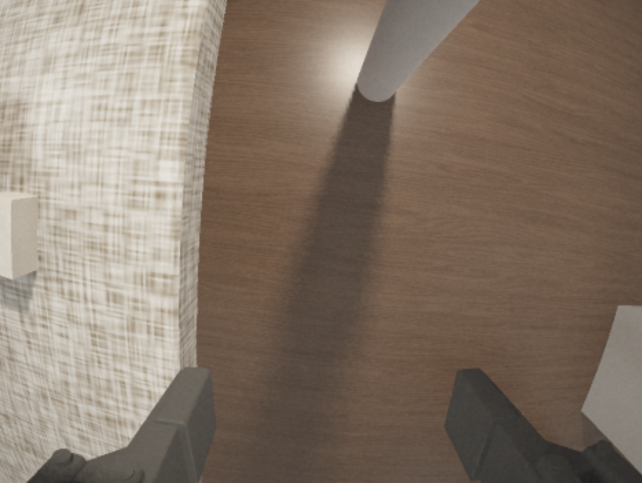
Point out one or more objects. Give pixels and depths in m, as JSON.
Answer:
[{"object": "block", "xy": [10, 233], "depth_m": 0.125}]

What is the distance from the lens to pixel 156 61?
0.131 metres

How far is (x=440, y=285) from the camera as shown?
867 millimetres

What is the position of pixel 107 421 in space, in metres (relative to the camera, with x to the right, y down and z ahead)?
(-0.114, 0.098, 0.162)

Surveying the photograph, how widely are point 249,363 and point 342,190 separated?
49.0cm

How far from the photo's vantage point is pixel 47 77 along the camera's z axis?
131mm

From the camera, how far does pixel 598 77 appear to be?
0.766 meters

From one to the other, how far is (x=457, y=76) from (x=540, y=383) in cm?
88.2

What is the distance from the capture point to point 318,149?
812 millimetres

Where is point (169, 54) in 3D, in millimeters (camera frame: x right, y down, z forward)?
(-61, -77, 131)

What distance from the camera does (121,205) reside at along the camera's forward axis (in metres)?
0.142

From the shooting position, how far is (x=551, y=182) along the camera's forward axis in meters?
0.820

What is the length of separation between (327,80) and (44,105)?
0.730 meters

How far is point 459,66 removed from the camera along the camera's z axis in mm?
774

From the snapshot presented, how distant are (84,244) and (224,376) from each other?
0.857 m
